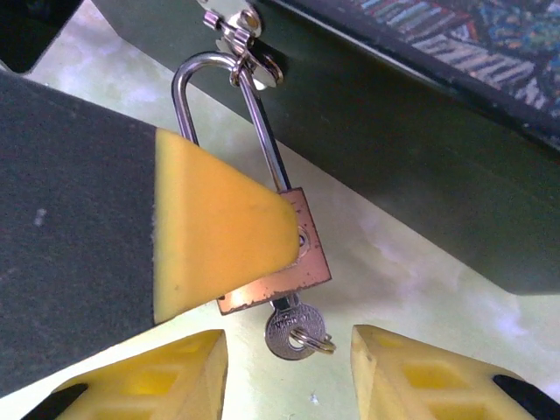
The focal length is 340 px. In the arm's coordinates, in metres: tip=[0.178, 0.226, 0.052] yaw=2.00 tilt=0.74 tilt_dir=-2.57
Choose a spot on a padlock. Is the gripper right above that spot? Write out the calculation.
Padlock: pixel (310, 271)
Spot straight below the gripper: (288, 344)
Offset right in the image ≈ 0.008 m
Offset up in the image ≈ 0.017 m
Image right, in the arm's axes = (cos(yaw), sin(yaw)) = (cos(2.00), sin(2.00)) = (-0.416, 0.909)
Image up, in the arm's axes = (-sin(yaw), cos(yaw)) = (-0.909, -0.416)
Move = offset right × image right + offset up × image up = 0.008 × (-0.416, 0.909) + 0.017 × (-0.909, -0.416) = (-0.019, 0.000) m
Target = tip + move = (0.178, 0.226) + (-0.019, 0.000) = (0.159, 0.226) m
Length of the move = √((-0.019)² + 0.000²) = 0.019 m
Lined up (within 0.02 m)? 0.019 < 0.02, so yes
